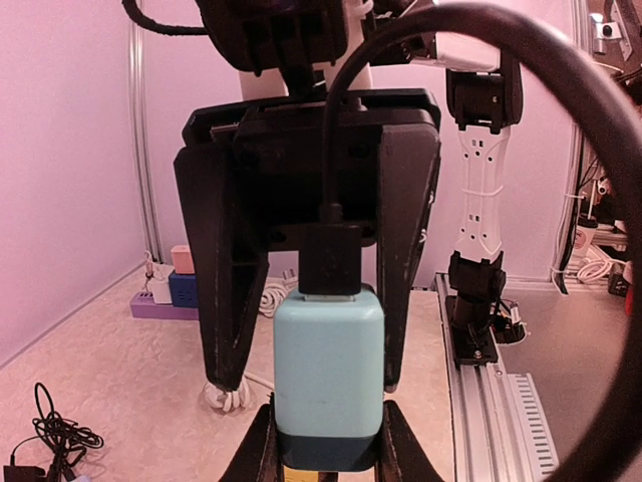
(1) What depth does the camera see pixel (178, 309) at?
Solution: It's about 23.4 in away.
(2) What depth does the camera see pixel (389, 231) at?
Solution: It's about 3.9 in away.
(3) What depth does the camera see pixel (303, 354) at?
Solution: It's about 2.9 in away.
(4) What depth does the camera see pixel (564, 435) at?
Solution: It's about 12.7 in away.
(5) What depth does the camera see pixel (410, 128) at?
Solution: It's about 4.2 in away.
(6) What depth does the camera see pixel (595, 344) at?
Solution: It's about 18.7 in away.
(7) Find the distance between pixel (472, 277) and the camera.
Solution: The camera is 19.4 in from pixel (472, 277).
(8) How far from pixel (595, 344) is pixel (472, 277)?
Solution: roughly 11.3 in
